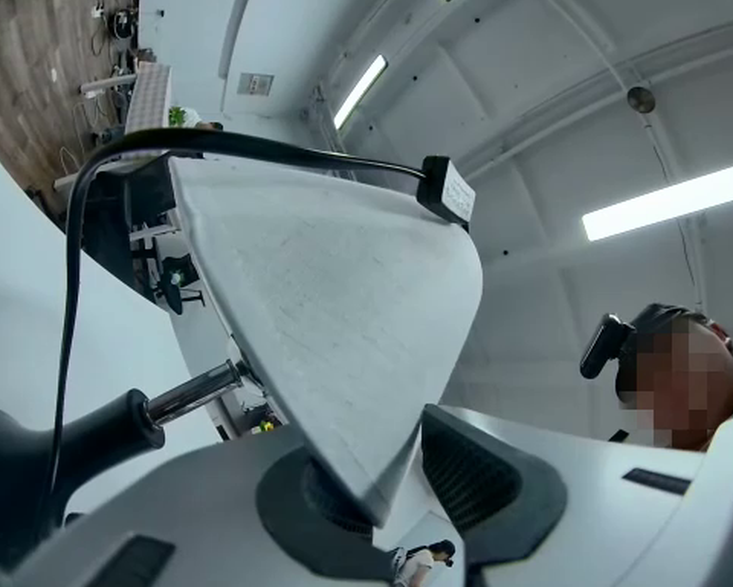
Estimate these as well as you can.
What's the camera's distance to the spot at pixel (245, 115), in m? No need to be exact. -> 3.4 m
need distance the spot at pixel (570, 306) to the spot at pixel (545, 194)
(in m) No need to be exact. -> 1.2 m
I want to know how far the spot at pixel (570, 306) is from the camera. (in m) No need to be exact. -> 1.9 m
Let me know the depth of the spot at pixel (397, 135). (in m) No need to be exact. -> 2.9 m
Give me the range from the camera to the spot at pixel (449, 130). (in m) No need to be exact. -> 2.3 m
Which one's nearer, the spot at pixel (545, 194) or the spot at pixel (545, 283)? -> the spot at pixel (545, 194)
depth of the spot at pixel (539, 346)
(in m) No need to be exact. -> 2.3 m
